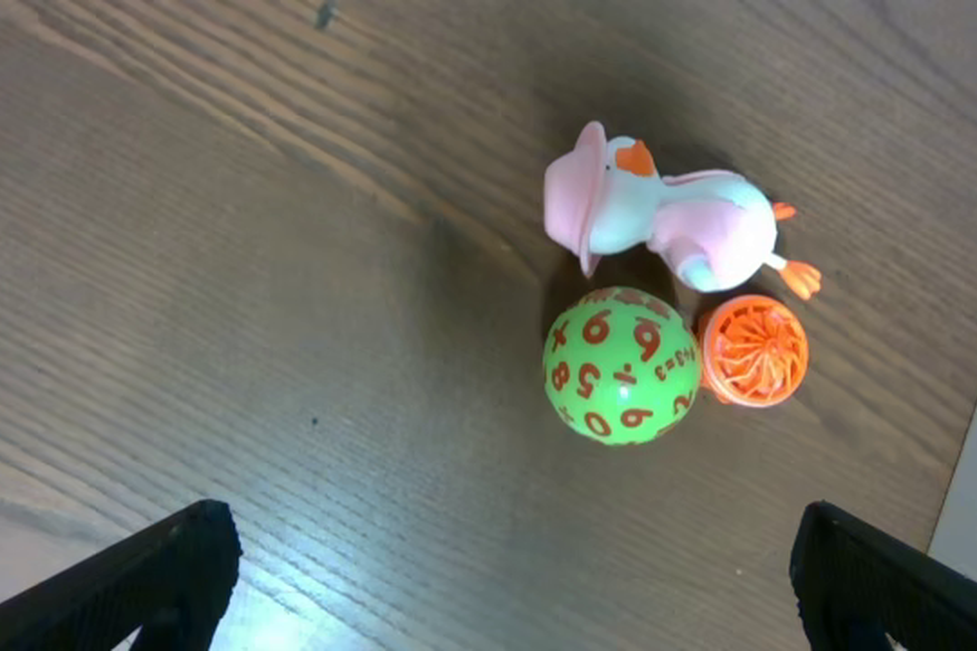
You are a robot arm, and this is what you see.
- Coming at the duck from the side nearest the gripper: is that from the left or right in the image?
= left
- If the wrist camera were remounted upside down, on which side of the gripper would the green ball show up in its photos, left or right?
= left
- Scanning the photo from top to bottom, which of the duck or the green ball would you reach last?
= the green ball
- If this photo were flipped upside down, would the duck appear below the green ball?
= yes
